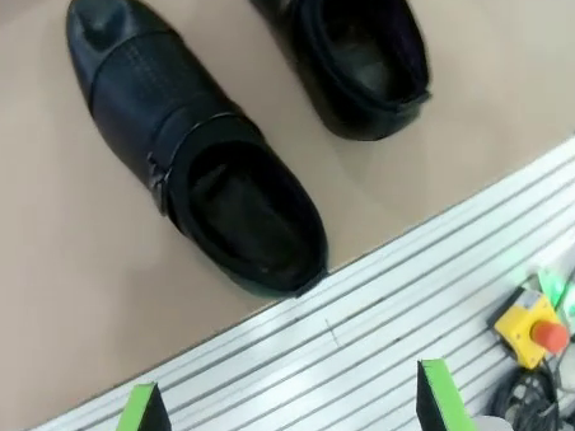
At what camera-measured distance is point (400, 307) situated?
0.55 m

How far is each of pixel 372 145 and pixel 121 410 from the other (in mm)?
407

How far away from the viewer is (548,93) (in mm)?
413

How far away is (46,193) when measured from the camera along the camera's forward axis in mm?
323

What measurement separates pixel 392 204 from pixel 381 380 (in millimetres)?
279

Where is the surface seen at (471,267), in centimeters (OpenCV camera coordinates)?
(23.8, 6.5, 56.2)

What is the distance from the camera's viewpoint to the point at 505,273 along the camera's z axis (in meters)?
0.58

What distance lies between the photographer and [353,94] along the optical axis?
290mm

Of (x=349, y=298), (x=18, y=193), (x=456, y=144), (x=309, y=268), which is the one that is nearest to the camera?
(x=309, y=268)

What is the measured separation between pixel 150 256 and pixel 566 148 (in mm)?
579

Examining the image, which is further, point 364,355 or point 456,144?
point 364,355

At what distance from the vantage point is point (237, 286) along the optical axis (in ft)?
1.19

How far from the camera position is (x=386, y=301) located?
54.1 cm

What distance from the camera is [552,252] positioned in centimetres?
59.1

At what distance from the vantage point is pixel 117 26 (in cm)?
28.6

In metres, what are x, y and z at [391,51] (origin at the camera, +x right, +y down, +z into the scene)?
(0.074, -0.118, 0.311)

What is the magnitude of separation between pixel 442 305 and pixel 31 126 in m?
0.50

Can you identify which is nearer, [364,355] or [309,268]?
[309,268]

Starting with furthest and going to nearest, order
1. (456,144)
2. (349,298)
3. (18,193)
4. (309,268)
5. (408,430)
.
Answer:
(408,430) → (349,298) → (456,144) → (18,193) → (309,268)

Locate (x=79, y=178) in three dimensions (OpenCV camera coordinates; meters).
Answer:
(-0.159, -0.030, 0.328)

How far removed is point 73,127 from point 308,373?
382 millimetres

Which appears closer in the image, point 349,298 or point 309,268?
point 309,268

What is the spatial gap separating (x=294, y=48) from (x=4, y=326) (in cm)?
31.7
